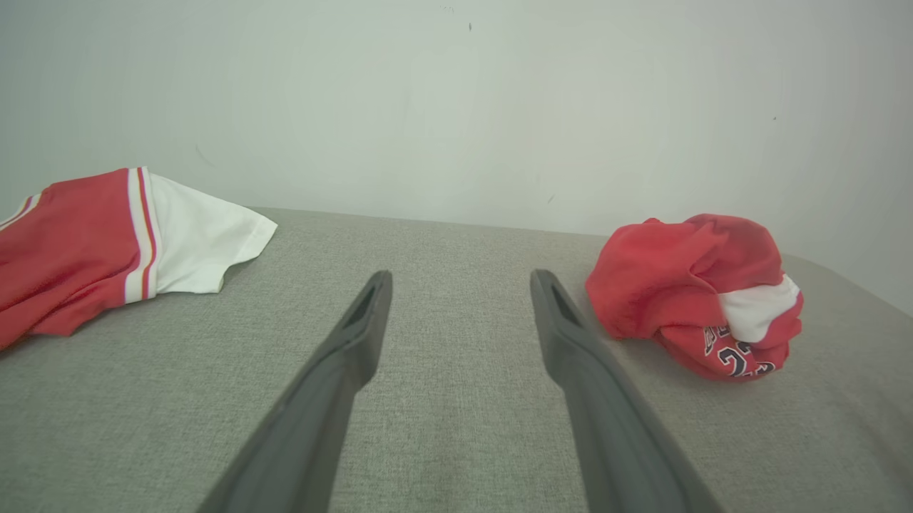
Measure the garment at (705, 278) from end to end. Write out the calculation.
Physical span ≈ 10.9 cm
Edges: (672, 355), (732, 217)
Span in pixels = sqrt((732 - 672)^2 + (355 - 217)^2) = 150 px
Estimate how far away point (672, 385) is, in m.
0.249
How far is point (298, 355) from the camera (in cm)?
22.8
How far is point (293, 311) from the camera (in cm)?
26.4
